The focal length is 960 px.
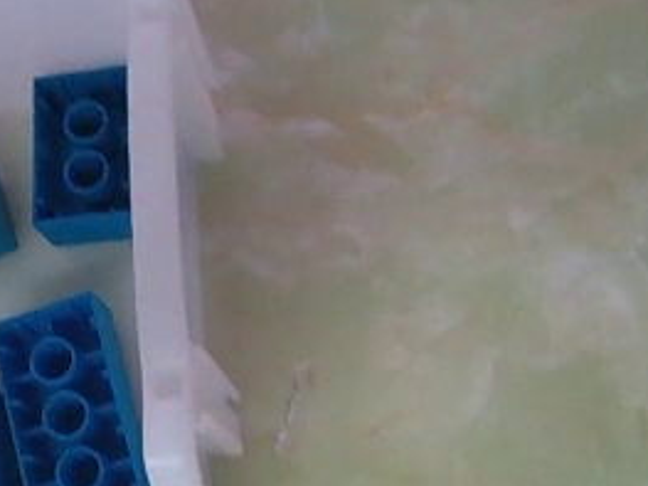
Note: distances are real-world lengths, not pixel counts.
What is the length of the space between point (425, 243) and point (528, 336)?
39 mm

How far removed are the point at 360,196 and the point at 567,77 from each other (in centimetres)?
6.8

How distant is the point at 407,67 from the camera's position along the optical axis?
0.999 ft

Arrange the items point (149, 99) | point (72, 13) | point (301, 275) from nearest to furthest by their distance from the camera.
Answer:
point (149, 99) < point (72, 13) < point (301, 275)

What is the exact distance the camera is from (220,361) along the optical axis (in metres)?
0.278

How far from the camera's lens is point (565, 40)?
30.2 centimetres

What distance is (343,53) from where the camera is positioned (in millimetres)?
308

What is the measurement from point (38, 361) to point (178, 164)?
78mm

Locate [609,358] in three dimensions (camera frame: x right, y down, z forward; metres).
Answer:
(0.076, 0.032, 0.269)

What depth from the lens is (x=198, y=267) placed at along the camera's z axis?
0.929 ft

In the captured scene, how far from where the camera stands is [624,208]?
0.283 m

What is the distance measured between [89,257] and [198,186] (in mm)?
40

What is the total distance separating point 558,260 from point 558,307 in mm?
13

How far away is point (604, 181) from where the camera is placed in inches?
11.27

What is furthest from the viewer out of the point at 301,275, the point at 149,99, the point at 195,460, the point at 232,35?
the point at 232,35

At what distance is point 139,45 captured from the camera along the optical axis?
0.226m

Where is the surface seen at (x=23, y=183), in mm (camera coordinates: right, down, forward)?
(-95, -19, 299)

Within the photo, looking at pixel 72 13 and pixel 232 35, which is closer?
pixel 72 13

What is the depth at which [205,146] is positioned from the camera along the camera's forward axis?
29.0cm

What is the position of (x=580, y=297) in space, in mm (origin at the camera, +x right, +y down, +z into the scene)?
(69, 16, 275)

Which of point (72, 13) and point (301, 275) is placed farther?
point (301, 275)

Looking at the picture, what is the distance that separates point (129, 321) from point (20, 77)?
81 millimetres

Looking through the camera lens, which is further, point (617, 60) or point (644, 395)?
point (617, 60)
